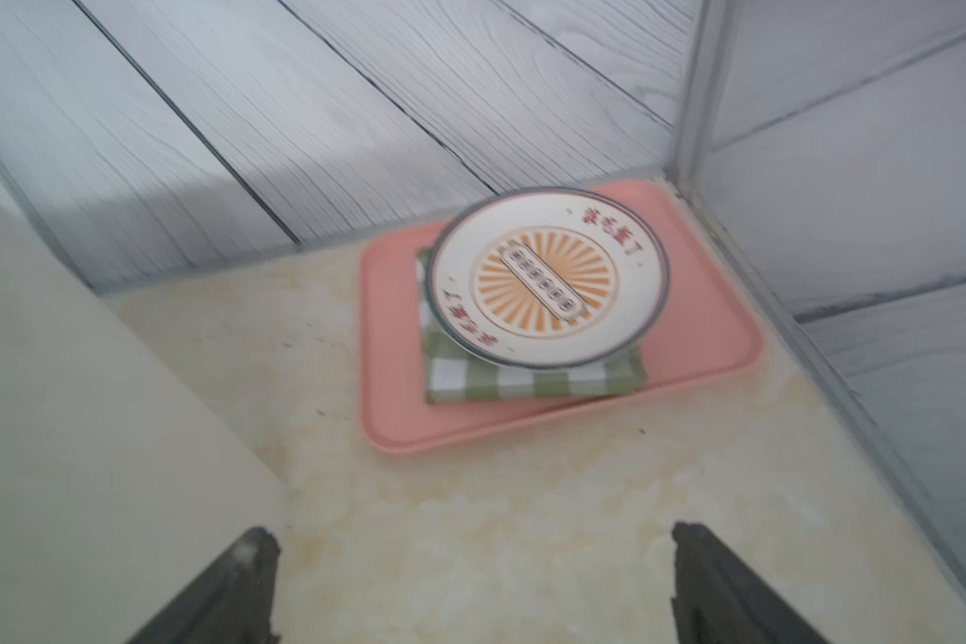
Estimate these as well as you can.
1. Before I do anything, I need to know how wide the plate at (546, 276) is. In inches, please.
roughly 7.4 inches
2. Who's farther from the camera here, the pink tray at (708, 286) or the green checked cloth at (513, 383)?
the pink tray
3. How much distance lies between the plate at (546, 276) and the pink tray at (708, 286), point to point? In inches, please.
roughly 5.2 inches
